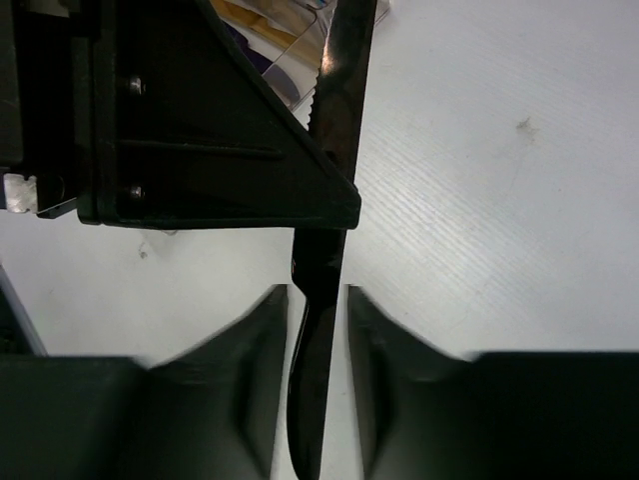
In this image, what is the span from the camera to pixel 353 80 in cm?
13.5

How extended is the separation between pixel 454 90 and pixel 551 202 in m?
0.12

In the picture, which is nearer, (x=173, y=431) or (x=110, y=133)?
(x=173, y=431)

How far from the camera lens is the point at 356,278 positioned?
310 millimetres

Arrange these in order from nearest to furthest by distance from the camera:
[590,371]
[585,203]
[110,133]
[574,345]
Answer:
[590,371], [110,133], [574,345], [585,203]

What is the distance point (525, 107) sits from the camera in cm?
30.8

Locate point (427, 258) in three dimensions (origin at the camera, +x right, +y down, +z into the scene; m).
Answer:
(0.085, 0.015, 0.298)

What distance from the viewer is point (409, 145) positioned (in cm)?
32.8

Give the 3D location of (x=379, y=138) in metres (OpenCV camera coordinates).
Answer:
(0.055, -0.086, 0.339)

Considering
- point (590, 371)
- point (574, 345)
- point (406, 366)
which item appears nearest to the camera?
point (590, 371)

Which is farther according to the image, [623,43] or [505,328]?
[623,43]

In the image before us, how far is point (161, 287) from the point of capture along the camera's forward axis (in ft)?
1.20

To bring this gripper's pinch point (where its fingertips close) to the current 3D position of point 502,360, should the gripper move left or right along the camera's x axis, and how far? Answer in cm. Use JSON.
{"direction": "right", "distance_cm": 1.6}

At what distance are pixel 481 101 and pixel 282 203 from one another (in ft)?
0.86

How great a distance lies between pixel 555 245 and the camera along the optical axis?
0.27m

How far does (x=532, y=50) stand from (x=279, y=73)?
0.690 feet

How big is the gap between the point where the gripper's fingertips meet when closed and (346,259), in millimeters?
170

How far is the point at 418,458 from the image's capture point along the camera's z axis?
50 millimetres

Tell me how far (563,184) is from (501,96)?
88mm

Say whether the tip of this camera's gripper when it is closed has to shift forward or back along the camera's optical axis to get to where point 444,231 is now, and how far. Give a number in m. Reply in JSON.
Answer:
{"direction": "forward", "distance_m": 0.150}

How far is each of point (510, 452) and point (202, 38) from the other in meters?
0.12

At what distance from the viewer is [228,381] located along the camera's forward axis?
60 mm

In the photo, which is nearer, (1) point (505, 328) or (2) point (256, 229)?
(1) point (505, 328)

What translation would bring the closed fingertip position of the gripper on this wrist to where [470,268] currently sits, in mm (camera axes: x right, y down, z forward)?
(113, 1, 137)

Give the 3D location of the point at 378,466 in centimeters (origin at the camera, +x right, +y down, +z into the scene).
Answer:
(1.1, 4.1, 7.0)

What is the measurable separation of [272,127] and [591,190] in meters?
0.26

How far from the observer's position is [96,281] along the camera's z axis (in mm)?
390
